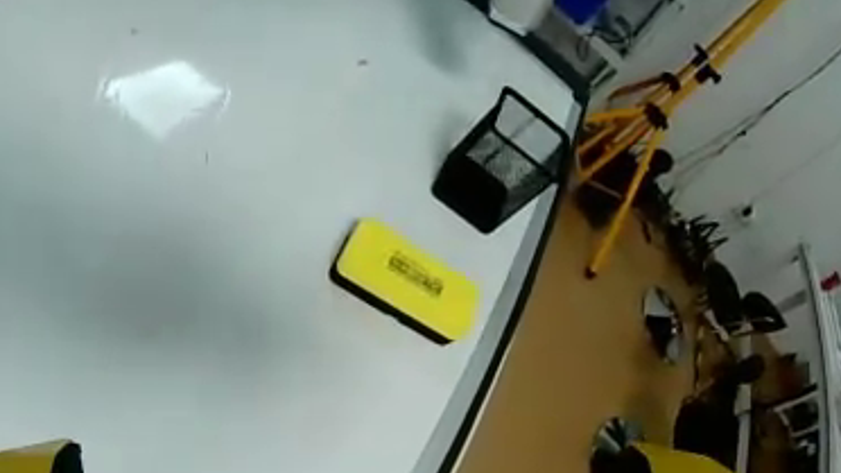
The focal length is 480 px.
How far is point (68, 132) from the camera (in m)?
0.308
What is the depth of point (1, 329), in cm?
23.1
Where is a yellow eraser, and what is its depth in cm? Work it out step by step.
Position in the image: (380, 268)
Endpoints: (343, 244), (472, 320)
Apparent size = √((472 − 343)² + (320 − 244)²) = 150 px
Physical size ≈ 11.2 cm
Depth = focal length × physical size / apparent size = 480 × 11.2 / 150 = 35.8 cm
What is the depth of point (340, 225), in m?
0.370
